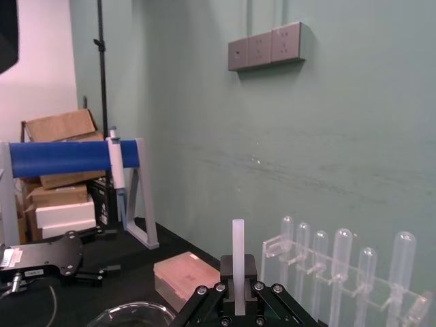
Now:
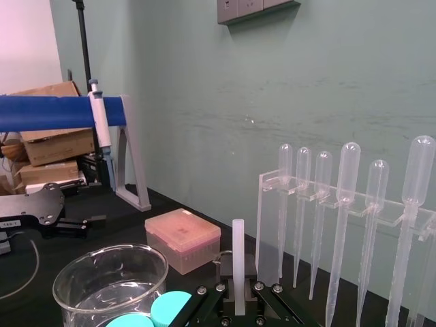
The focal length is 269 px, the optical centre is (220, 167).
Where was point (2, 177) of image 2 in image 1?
[14, 197]
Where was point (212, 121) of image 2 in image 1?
[220, 158]
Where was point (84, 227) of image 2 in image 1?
[100, 277]
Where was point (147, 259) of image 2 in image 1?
[160, 317]
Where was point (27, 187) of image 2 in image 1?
[37, 209]
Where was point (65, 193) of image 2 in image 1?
[83, 240]
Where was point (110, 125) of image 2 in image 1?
[124, 167]
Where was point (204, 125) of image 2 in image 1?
[212, 161]
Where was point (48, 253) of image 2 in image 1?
[61, 293]
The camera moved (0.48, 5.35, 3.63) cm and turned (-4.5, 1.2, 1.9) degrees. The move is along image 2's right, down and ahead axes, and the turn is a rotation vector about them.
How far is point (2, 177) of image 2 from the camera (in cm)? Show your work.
Same point in image 1: (14, 197)
Lens distortion: small
Corrected for the turn = (14, 197) rotated by (4.5, -1.2, -1.9) degrees = (7, 183)
Parallax in y = 183 - 177 = 6 px, too small to triangulate
Depth ≈ 205.7 cm
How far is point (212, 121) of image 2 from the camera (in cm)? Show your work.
Same point in image 1: (220, 158)
Lens distortion: small
Corrected for the turn = (220, 158) rotated by (4.5, -1.2, -1.9) degrees = (214, 137)
Parallax in y = 137 - 121 = 16 px
Pixels from centre = 137 - 167 = -30 px
Depth = (focal length · move down - pixels from centre · move ahead) / parallax = (269 · 5.35 - (-30) · 3.63) / 16 = (1439.15 - (-108.9)) / 16 = 1548.05 / 16 = 96.8 cm
